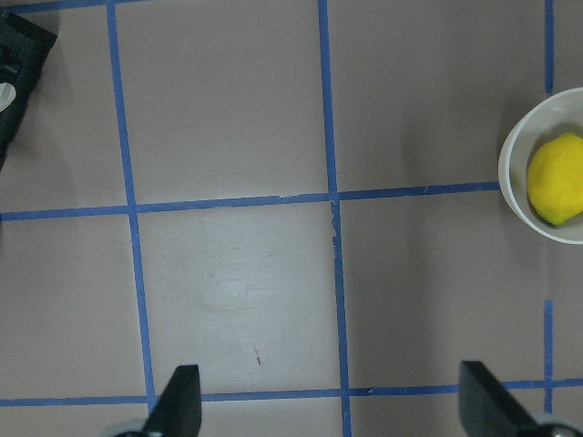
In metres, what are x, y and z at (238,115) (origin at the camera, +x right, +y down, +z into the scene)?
(-0.064, -0.120, 0.484)

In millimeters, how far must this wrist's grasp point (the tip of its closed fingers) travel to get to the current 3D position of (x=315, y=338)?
358

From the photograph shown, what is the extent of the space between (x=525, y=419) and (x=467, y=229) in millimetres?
402

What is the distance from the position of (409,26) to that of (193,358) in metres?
0.46

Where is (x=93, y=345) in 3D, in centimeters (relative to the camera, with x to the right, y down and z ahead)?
(-24.9, 15.5, 52.3)

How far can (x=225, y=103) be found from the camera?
483 mm

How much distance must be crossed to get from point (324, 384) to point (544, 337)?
26.4cm

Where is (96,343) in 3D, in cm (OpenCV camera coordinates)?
(-24.5, 15.3, 52.3)

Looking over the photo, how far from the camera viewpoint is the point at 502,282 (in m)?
0.49

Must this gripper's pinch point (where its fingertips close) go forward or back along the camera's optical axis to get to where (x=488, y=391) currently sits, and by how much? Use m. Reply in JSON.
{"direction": "back", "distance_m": 0.038}

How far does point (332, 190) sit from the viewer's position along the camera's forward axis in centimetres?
48.7

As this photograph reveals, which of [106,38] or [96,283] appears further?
[96,283]

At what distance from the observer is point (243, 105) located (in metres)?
0.48

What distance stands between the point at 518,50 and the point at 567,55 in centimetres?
5.3

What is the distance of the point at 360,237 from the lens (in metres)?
0.49

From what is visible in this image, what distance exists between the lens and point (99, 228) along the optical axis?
19.95 inches

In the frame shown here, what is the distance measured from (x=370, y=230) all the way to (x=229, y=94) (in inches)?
8.88

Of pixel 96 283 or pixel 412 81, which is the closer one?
pixel 412 81

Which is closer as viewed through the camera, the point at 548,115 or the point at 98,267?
the point at 548,115

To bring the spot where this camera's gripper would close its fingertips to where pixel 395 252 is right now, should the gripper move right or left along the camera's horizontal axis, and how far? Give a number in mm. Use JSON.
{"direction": "right", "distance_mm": 106}

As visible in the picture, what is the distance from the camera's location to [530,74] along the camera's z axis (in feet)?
1.52

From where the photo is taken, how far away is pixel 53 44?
1.585 feet

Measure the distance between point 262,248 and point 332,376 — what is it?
17.6 cm

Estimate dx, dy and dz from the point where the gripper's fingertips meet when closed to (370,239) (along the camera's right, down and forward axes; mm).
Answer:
(76, -35, 331)

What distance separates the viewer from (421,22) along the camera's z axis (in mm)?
462
